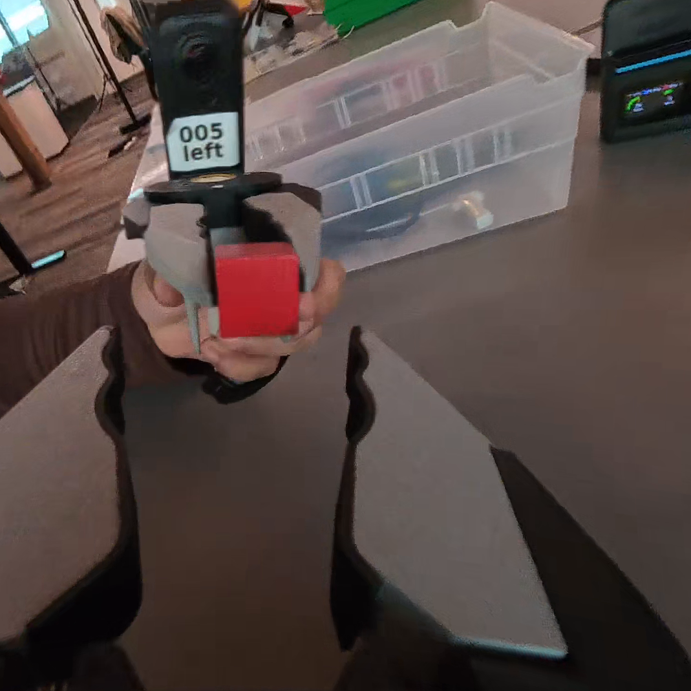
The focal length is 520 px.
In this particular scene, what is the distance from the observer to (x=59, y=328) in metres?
0.356

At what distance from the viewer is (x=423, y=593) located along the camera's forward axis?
69 mm

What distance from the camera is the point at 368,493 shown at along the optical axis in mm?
83

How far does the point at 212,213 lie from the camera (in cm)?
25.9

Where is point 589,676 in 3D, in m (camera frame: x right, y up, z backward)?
(0.026, -0.038, -0.064)

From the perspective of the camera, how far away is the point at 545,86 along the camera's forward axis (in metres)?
0.356

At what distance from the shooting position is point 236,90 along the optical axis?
0.273 meters

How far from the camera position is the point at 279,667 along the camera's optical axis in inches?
8.19

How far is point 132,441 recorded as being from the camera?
339mm

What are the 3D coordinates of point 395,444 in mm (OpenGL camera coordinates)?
(8, -18, -95)
